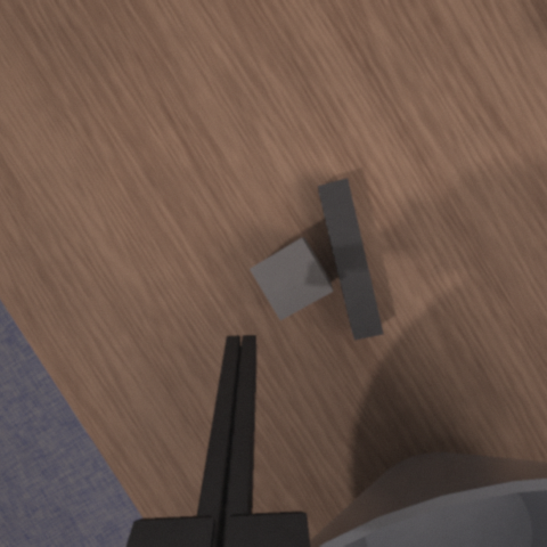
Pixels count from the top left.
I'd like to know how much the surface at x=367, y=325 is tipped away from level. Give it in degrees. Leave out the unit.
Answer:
0
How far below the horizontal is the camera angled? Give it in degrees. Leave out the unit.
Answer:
80
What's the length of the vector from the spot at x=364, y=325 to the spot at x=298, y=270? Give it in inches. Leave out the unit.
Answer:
1.8
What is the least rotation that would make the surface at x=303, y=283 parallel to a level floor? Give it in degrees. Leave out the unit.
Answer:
0
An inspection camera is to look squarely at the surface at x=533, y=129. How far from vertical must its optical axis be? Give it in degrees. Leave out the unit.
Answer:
0
